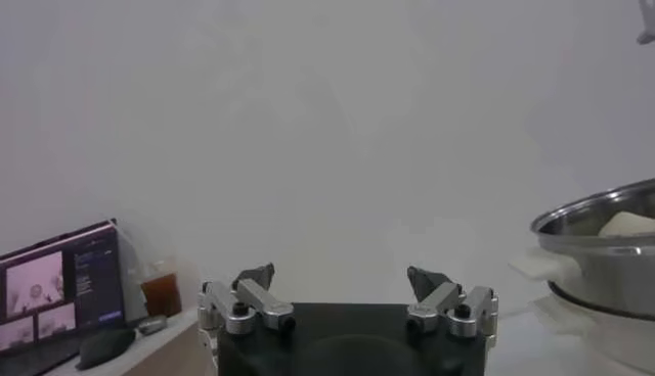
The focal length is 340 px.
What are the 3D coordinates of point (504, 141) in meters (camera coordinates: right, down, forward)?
(0.361, -0.106, 0.687)

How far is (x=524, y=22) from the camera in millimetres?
679

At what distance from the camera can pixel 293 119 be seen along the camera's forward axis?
77.7cm

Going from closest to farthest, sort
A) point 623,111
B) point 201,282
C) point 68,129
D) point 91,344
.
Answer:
point 91,344 → point 623,111 → point 201,282 → point 68,129

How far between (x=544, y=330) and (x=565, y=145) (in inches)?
14.04

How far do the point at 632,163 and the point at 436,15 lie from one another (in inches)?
19.02

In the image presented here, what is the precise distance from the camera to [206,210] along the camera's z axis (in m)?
0.817

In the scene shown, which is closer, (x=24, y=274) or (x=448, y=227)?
(x=448, y=227)

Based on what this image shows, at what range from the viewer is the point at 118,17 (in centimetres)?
86.9

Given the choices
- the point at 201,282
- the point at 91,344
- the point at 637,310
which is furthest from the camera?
the point at 201,282

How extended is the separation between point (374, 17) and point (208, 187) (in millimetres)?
546

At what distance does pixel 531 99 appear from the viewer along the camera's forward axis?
2.220 feet

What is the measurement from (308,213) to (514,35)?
1.861 ft

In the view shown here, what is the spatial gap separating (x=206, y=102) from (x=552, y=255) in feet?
2.505

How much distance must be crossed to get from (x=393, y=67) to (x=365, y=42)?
0.281 feet

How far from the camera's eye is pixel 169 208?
0.835 metres

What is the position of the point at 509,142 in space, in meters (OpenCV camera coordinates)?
(0.370, -0.104, 0.685)

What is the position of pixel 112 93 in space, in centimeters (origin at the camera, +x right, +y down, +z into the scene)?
(-56.1, -26.0, 87.1)

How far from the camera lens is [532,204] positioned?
67.9 cm

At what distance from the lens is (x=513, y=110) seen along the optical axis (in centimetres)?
68.4

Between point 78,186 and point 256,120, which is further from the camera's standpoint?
point 78,186

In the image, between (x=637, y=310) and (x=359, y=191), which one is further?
(x=359, y=191)

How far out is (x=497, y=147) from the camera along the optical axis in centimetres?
69.0
